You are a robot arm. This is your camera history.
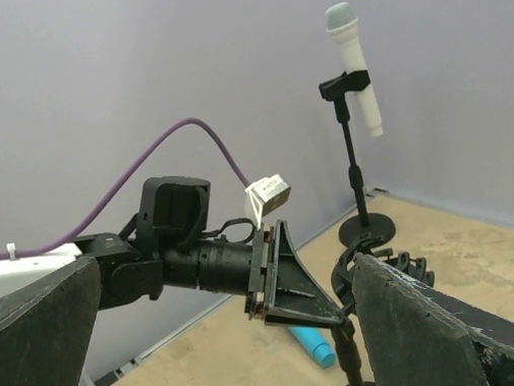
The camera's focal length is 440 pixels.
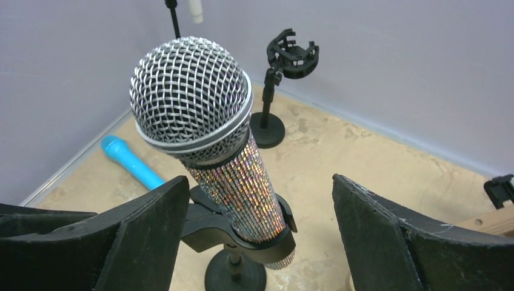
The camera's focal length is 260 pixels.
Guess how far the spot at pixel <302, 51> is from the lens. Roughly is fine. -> 54 centimeters
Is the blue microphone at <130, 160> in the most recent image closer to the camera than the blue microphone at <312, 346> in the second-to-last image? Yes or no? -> Yes
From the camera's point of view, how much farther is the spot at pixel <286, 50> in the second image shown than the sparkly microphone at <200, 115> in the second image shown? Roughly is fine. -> 44 centimeters
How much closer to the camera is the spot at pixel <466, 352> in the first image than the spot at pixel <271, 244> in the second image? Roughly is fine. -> 12 centimeters
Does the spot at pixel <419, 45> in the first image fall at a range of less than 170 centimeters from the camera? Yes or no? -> Yes
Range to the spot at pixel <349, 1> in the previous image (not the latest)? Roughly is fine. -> 88 centimeters
